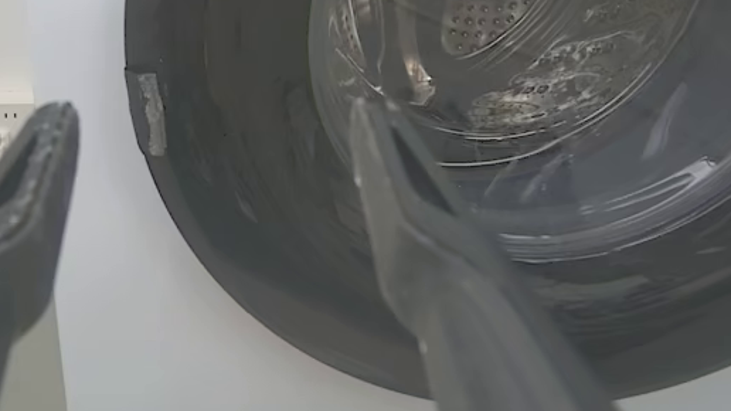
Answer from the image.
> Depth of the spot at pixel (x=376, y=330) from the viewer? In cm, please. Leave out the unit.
45.7
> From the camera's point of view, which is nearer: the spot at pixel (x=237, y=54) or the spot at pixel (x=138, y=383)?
spot at pixel (x=237, y=54)
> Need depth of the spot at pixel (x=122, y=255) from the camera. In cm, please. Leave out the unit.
42.5
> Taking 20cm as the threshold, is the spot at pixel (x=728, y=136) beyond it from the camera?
Yes
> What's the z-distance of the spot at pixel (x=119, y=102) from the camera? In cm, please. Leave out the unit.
36.0
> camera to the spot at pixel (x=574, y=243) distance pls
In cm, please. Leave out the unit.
48.4
